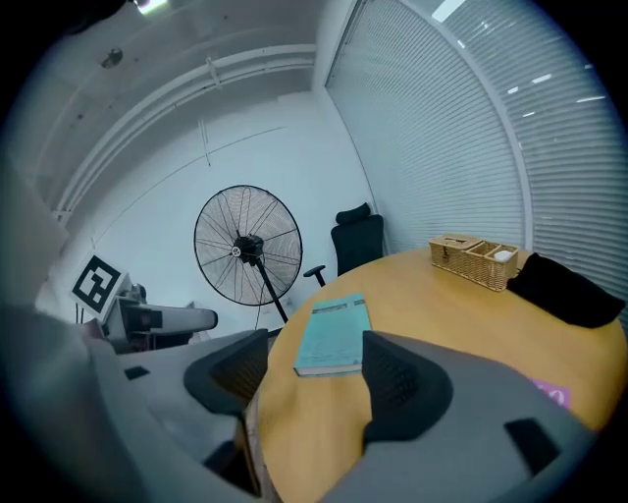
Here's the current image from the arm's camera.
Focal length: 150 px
**Which is farther from the spot the photo was taken from, the spot at pixel 410,245 or the spot at pixel 272,306? Return JSON.**
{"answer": "spot at pixel 272,306"}

**Which is the far one, the spot at pixel 192,320 or the spot at pixel 302,208? Return JSON.**
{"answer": "spot at pixel 302,208"}

**need distance the spot at pixel 378,292 to the spot at pixel 302,208
I need it in cm. Round it. Return JSON.**
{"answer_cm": 108}

**From the camera, how far is the spot at pixel 221,171? I need it in cm. Round it. Return JSON.**
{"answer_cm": 117}

**What depth does the camera see the spot at pixel 278,308 at? I need it in cm. Round it. Return JSON.**
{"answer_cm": 102}

**Can you tell how far the spot at pixel 378,292 is from the camera? I need it in cm. Round it. Return JSON.**
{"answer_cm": 47}

